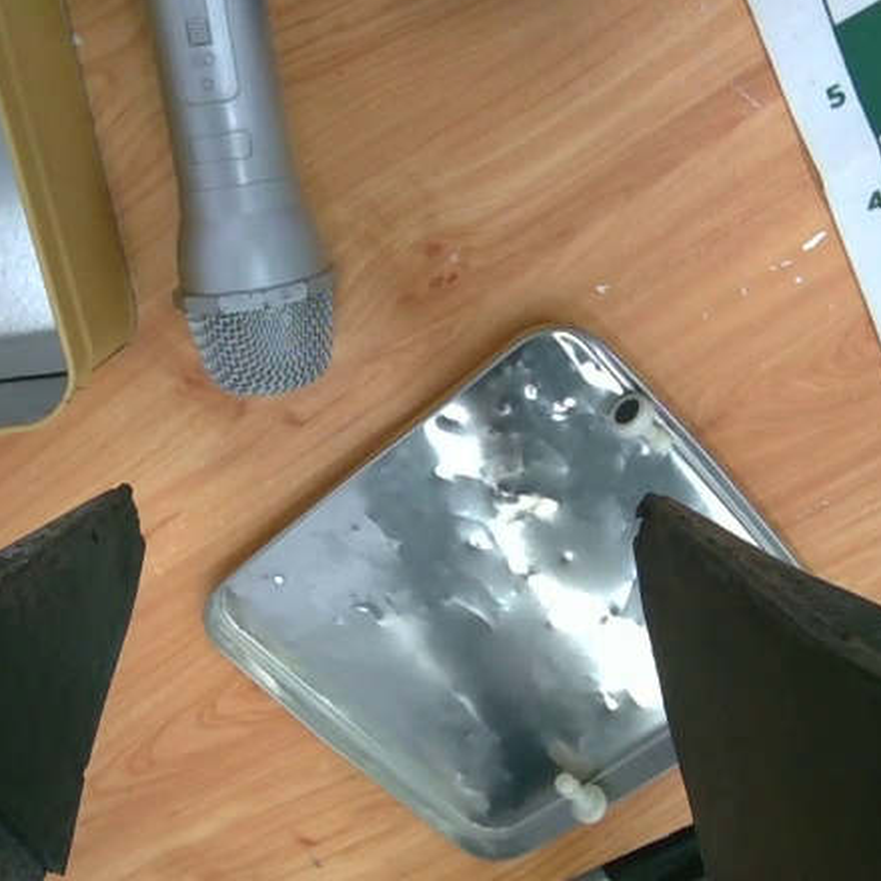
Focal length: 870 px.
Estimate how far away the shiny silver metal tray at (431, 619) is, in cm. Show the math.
Physical span ≈ 19.2 cm
Opposite edges: (350, 758), (705, 452)
Span in pixels = √((705 − 350)² + (758 − 452)²) = 469 px
Distance from the camera = focal length × physical span ÷ span in pixels = 870 × 19.2 ÷ 469 = 35.6 cm
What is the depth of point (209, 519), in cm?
32.7
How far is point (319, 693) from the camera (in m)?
0.36
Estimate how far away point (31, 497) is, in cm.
32.4
